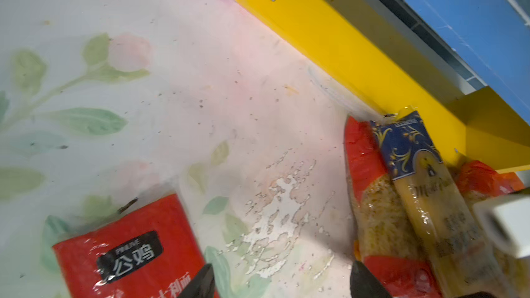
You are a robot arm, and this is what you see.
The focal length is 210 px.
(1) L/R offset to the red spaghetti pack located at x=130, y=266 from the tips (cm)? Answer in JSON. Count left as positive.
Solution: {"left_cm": 11.3}
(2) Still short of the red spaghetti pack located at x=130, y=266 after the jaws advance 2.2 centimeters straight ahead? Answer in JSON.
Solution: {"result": true}
